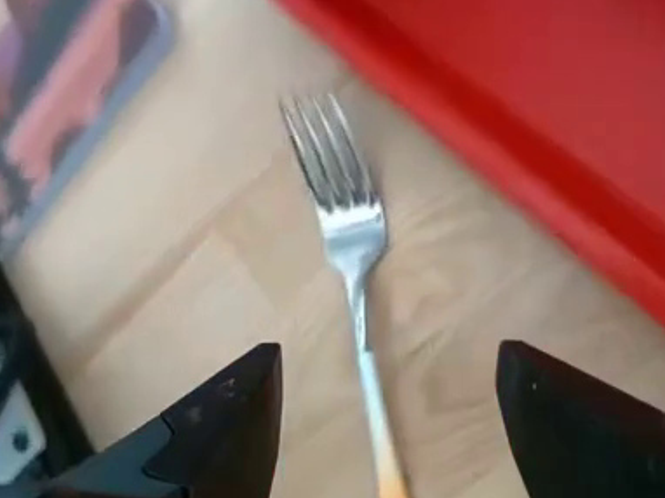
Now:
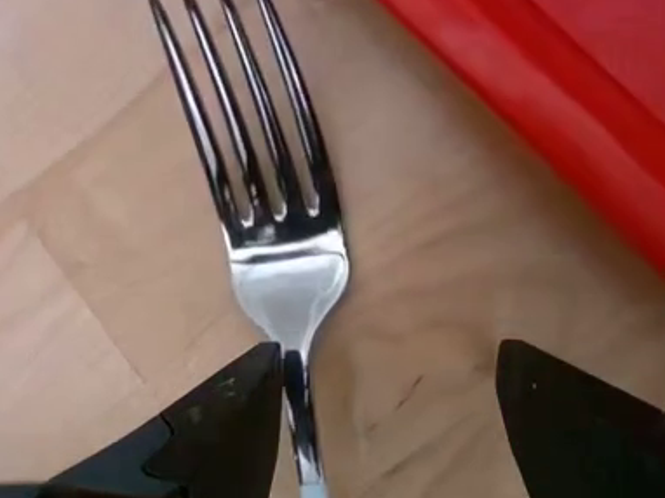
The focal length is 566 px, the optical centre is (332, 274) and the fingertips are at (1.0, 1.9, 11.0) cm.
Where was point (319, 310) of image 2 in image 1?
[370, 256]
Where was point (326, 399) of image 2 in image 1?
[373, 311]
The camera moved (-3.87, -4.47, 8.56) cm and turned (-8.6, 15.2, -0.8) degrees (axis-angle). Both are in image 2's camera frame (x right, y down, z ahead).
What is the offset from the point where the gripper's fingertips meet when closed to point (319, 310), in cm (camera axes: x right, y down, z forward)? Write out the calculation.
Same point in image 1: (370, 256)
Lens distortion: small
Without the rotation = (370, 256) rotated by (8.6, -15.2, 0.8) degrees = (218, 168)
Parallax in y = 168 - 310 = -142 px
Pixels from centre = 168 - 274 = -106 px
Depth = (focal length × move down - pixels from centre × move ahead) / parallax = (566 × (-4.47) - (-106) × 8.56) / (-142) = (-2530.02 - (-907.36)) / (-142) = -1622.66 / (-142) = 11.4 cm
Right of the camera = (x - centre x) × depth / focal length = (319 - 332) × 11.4 / 566 = -0.3 cm
Down from the camera = (y - centre y) × depth / focal length = (310 - 274) × 11.4 / 566 = 0.7 cm
From the fingertips = (right, down, depth) - fingertips = (-0.3, 0.7, 11.4) - (1.0, 1.9, 11.0) = (-1.3, -1.2, 0.4) cm
Between the fingers? maybe
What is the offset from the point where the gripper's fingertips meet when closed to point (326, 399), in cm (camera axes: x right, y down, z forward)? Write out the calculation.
Same point in image 1: (373, 311)
Lens distortion: small
Without the rotation = (373, 311) rotated by (8.6, -15.2, 0.8) degrees = (221, 225)
Parallax in y = 225 - 399 = -174 px
Pixels from centre = 225 - 274 = -49 px
Depth = (focal length × move down - pixels from centre × move ahead) / parallax = (566 × (-4.47) - (-49) × 8.56) / (-174) = (-2530.02 - (-419.44)) / (-174) = -2110.58 / (-174) = 12.1 cm
Right of the camera = (x - centre x) × depth / focal length = (326 - 332) × 12.1 / 566 = -0.1 cm
Down from the camera = (y - centre y) × depth / focal length = (399 - 274) × 12.1 / 566 = 2.7 cm
From the fingertips = (right, down, depth) - fingertips = (-0.1, 2.7, 12.1) - (1.0, 1.9, 11.0) = (-1.1, 0.8, 1.1) cm
Between the fingers? maybe
